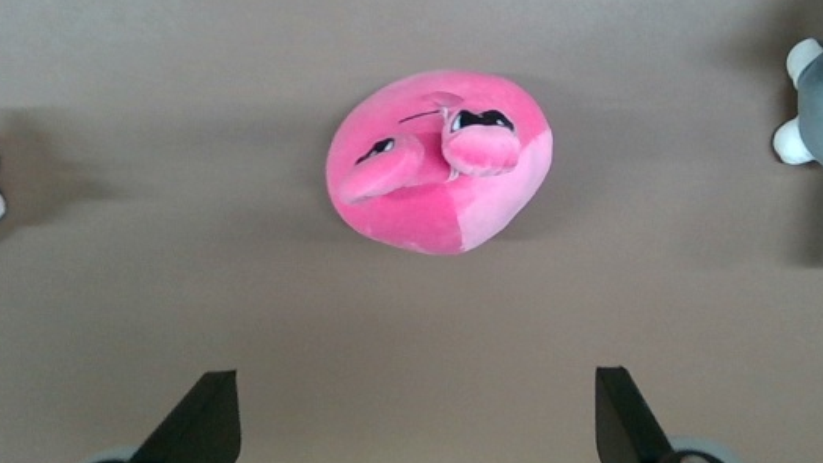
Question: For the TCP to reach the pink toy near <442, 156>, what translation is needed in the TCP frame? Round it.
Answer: Right by 0 in, up by 1 in, forward by 10 in

